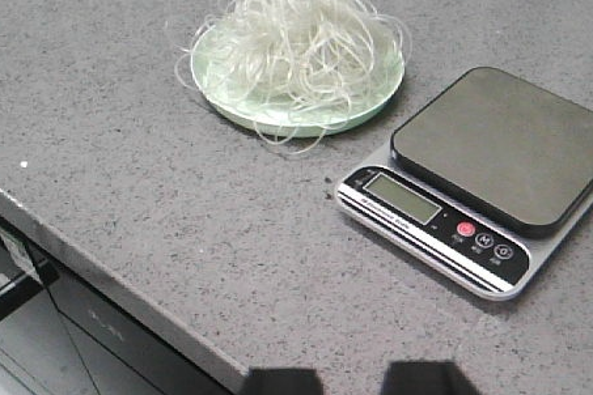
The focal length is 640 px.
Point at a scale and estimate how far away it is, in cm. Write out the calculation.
Pixel: (479, 186)
Endpoints: (416, 115), (564, 235)
Span in the image = sqrt((564 - 416)^2 + (235 - 115)^2) = 191 px
Physical span ≈ 14.1 cm
Depth = focal length * physical span / span in the image = 640 * 14.1 / 191 = 47.2 cm
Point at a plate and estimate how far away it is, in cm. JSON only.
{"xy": [250, 113], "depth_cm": 52.2}
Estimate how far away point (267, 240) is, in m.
0.449
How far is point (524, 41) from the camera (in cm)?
63.5
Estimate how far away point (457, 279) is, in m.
0.409
